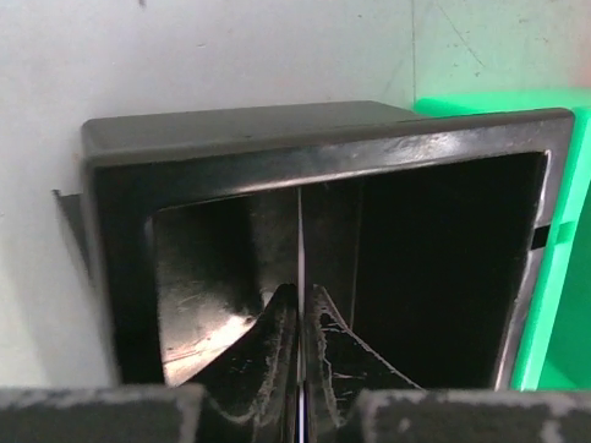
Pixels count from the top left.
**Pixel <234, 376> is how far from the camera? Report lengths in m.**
0.082 metres

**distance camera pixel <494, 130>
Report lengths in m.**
0.121 metres

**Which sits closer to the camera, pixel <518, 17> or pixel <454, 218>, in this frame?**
pixel <454, 218>

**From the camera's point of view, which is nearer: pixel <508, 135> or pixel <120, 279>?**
pixel <120, 279>

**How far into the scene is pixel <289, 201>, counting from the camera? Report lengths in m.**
0.195 metres

